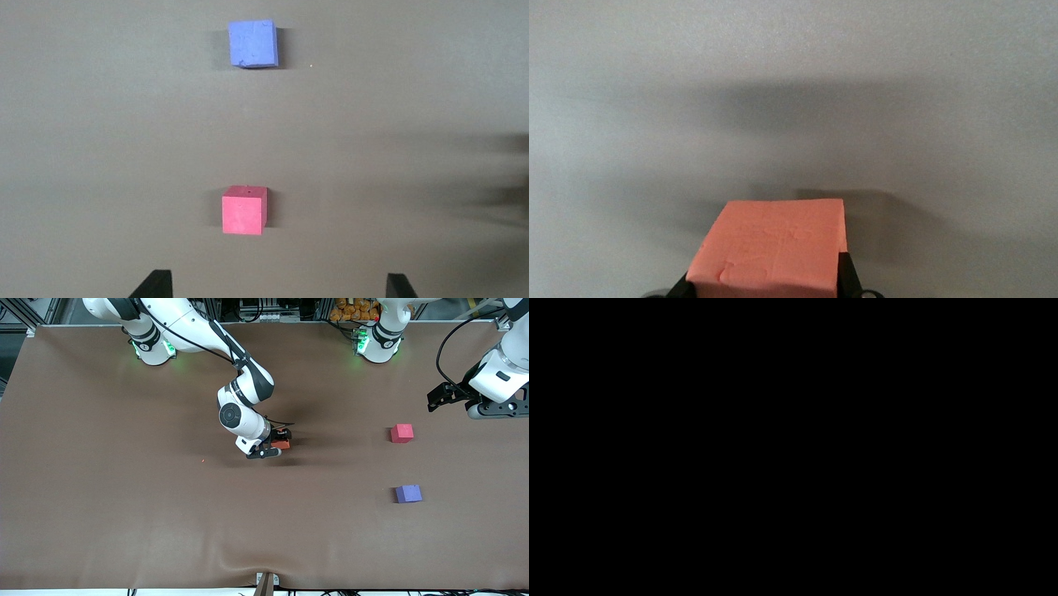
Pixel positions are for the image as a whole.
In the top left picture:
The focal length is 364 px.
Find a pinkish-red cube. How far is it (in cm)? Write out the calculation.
Pixel: (244, 210)
Endpoints: (244, 186), (244, 234)
Size in the image = 234 − 186 = 48 px
True size ≈ 7.7 cm
Distance = focal length × true size / size in the image = 364 × 7.7 / 48 = 58.4 cm
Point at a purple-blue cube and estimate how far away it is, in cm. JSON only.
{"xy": [254, 42], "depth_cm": 50.1}
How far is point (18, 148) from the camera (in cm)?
60.1
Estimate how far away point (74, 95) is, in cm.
58.1
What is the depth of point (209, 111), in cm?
57.9
